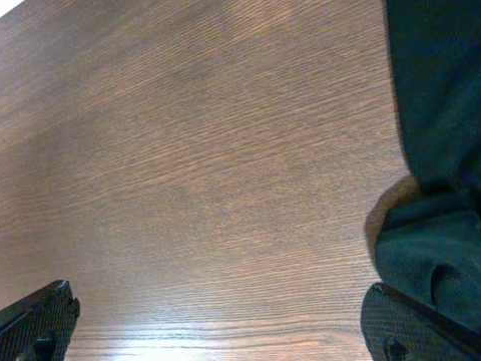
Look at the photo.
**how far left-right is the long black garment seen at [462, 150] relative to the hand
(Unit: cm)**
Around 17.1 cm to the right.

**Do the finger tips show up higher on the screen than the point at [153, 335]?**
Yes.

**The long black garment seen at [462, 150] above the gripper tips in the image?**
Yes.

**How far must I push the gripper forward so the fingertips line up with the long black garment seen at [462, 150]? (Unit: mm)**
Around 145 mm forward.

